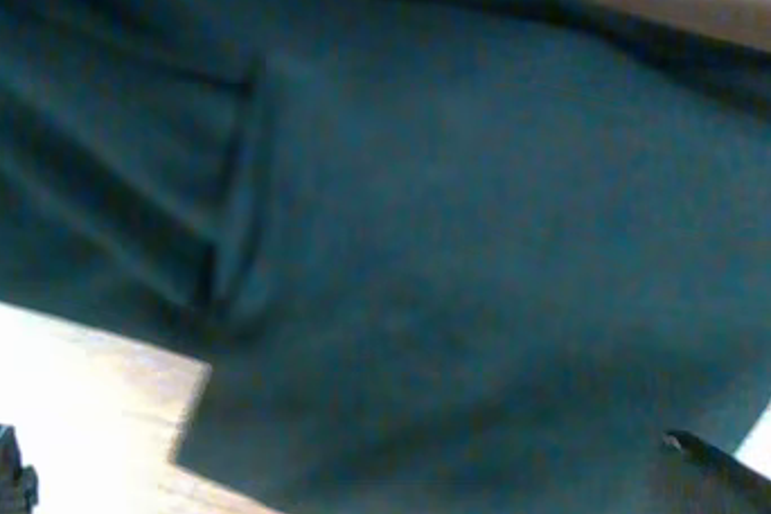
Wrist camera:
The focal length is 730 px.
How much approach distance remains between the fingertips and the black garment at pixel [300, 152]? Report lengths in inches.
Approximately 4.8 inches.
